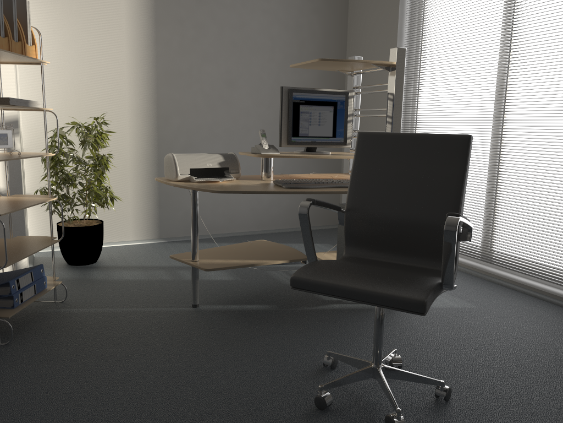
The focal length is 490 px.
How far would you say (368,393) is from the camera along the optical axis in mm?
1983

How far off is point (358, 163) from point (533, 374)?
4.00ft

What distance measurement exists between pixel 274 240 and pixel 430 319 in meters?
2.07

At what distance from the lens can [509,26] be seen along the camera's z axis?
3.39 metres

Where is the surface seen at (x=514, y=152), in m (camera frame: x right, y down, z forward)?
(1.61, -0.41, 3.37)

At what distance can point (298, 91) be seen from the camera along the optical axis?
3067 millimetres

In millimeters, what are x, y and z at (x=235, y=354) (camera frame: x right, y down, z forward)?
(-218, 673, 2291)

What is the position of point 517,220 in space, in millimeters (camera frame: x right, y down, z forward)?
(1634, 59, 3381)

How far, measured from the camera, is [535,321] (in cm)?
278

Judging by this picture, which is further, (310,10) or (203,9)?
(310,10)

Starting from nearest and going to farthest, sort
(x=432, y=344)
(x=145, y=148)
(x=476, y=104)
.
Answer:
1. (x=432, y=344)
2. (x=476, y=104)
3. (x=145, y=148)

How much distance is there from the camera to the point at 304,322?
8.83 feet

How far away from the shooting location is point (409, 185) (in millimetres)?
2027

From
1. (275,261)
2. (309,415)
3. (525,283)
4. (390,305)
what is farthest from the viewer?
(525,283)

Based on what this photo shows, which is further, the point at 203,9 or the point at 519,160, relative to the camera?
the point at 203,9

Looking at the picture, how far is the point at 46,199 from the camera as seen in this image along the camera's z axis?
2.73m

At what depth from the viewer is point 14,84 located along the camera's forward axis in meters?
3.08

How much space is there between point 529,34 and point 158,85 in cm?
290

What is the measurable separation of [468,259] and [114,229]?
2.99 metres

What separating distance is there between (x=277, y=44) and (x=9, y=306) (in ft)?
10.9

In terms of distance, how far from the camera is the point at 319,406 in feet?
6.09

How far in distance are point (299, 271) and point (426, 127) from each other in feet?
9.10

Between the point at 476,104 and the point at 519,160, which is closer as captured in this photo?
the point at 519,160
